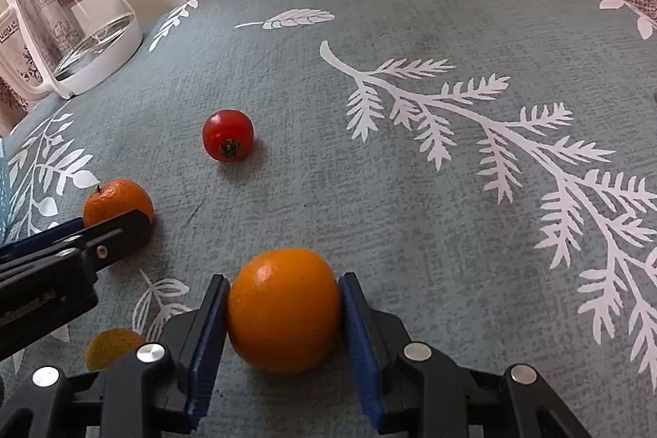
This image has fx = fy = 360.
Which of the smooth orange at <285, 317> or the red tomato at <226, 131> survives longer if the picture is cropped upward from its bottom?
The red tomato.

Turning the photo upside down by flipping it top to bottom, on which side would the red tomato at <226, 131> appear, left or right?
Left.

